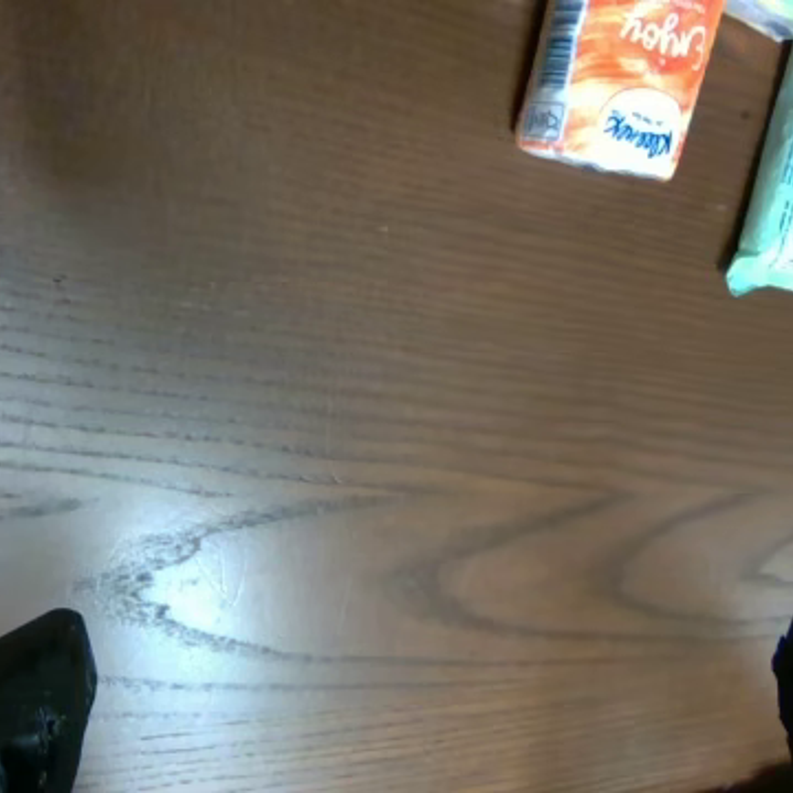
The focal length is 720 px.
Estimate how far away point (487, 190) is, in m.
0.25
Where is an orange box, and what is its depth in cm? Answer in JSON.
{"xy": [626, 47], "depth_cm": 21.7}
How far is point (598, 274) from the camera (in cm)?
27.7
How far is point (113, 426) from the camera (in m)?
0.23
